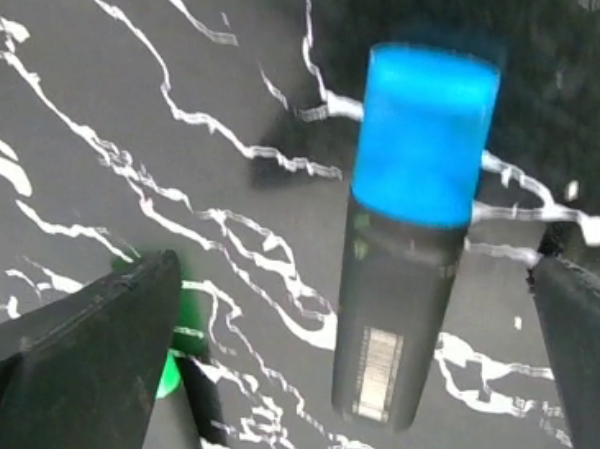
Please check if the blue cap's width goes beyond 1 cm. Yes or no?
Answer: Yes.
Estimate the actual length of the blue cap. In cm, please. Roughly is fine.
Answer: About 4 cm.
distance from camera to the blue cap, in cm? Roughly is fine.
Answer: About 12 cm.
